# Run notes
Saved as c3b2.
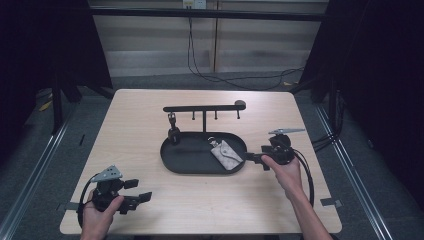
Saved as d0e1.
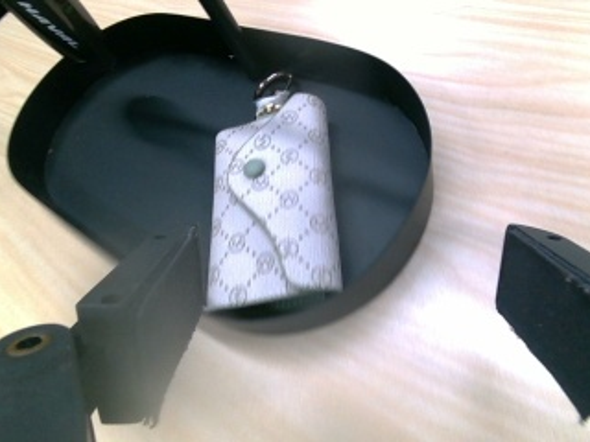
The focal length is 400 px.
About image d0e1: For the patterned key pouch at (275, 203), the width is 6 centimetres.
